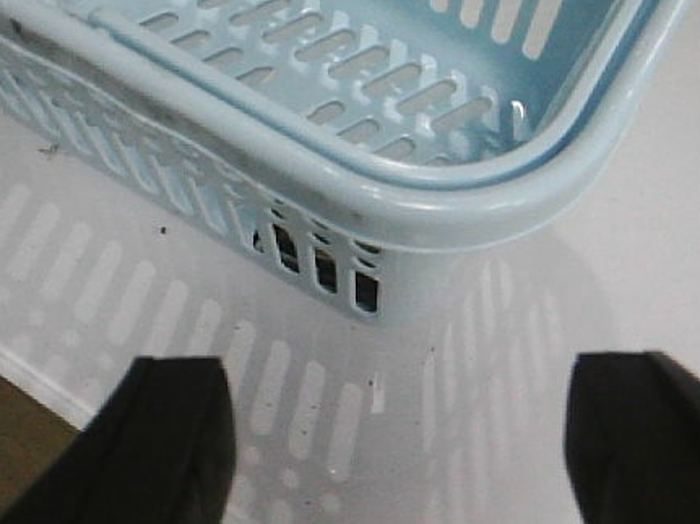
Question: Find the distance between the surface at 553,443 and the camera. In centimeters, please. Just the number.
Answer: 36.4

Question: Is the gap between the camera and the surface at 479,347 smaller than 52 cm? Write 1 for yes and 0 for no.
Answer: 1

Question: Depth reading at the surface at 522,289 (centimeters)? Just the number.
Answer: 39.2

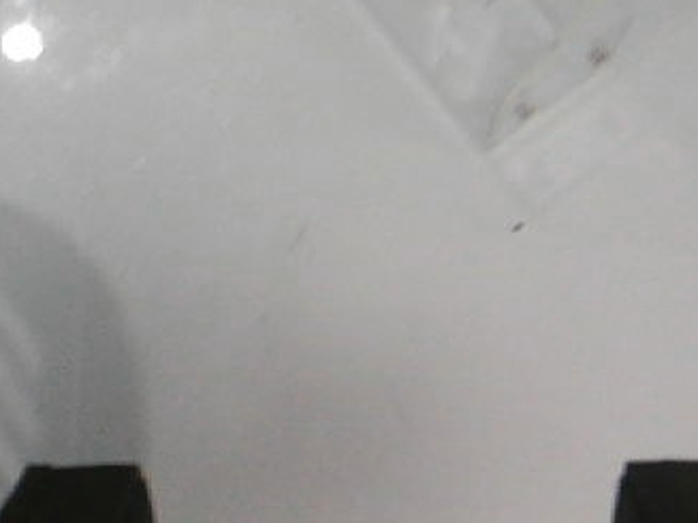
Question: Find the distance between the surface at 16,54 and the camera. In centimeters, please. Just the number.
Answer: 35.7

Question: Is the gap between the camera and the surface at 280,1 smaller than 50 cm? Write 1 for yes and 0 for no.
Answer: 1

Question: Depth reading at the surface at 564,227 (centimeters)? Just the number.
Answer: 34.3

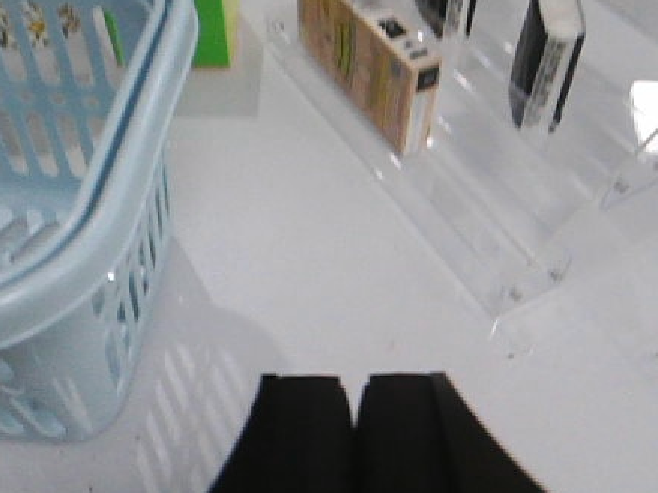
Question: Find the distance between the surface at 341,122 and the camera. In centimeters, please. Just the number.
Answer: 55.0

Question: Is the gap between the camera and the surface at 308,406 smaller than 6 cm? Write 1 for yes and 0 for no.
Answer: 0

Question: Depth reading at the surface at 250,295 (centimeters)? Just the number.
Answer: 45.8

